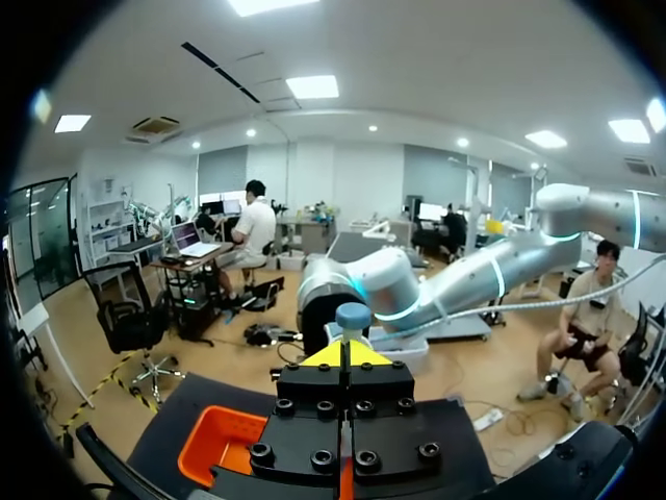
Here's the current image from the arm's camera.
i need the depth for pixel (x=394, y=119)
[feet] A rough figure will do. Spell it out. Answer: ten feet
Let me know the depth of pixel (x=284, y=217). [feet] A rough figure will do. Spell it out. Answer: fourteen feet
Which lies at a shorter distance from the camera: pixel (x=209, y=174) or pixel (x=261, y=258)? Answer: pixel (x=261, y=258)
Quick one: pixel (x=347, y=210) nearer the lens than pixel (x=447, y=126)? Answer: no
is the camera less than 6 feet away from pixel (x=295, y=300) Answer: no
